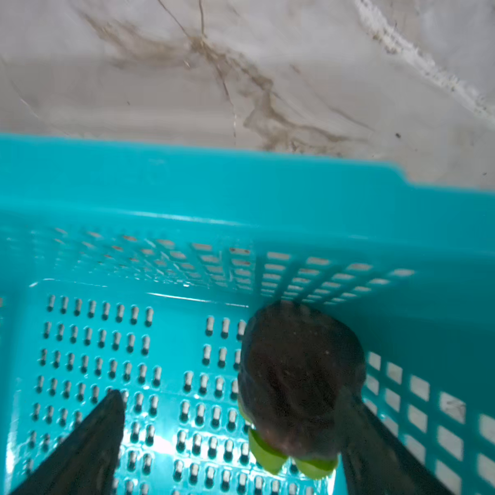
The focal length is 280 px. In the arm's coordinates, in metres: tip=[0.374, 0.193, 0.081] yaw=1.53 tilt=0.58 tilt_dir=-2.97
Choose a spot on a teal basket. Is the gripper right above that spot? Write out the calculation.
Teal basket: pixel (140, 180)
Spot straight below the gripper: (234, 374)
Gap right in the image ≈ -0.013 m
Gap up in the image ≈ 0.061 m
Image right, in the arm's axes = (cos(yaw), sin(yaw)) = (cos(1.53), sin(1.53)) = (0.041, 0.999)
Image up, in the arm's axes = (-sin(yaw), cos(yaw)) = (-0.999, 0.041)
Move = gap right × image right + gap up × image up = -0.013 × (0.041, 0.999) + 0.061 × (-0.999, 0.041) = (-0.061, -0.010) m
New position = tip + move = (0.374, 0.193) + (-0.061, -0.010) = (0.313, 0.183) m
Distance to move = √((-0.061)² + (-0.010)²) = 0.062 m
Lined up (within 0.02 m)? 0.062 ≥ 0.02, so no
